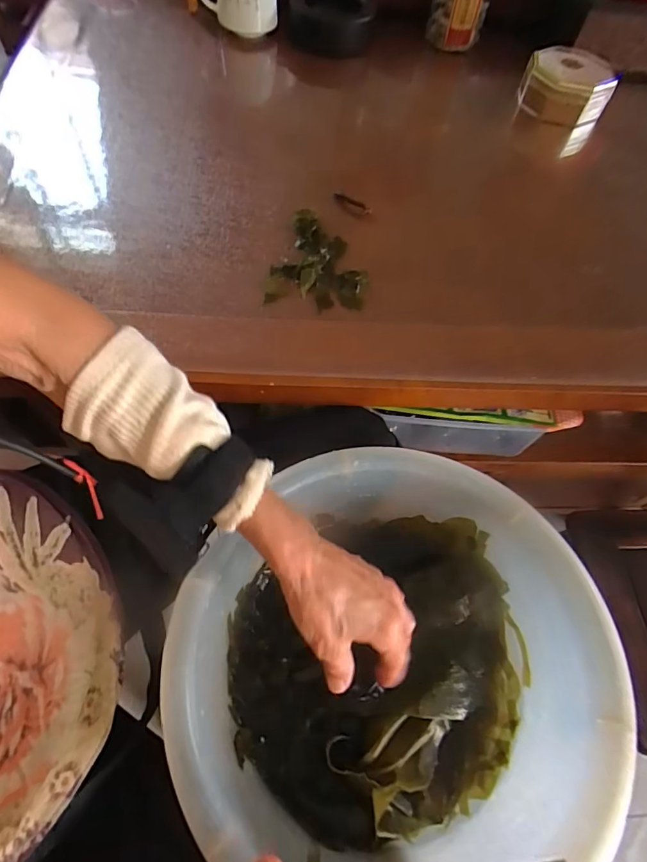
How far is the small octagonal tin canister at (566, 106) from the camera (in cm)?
71.5
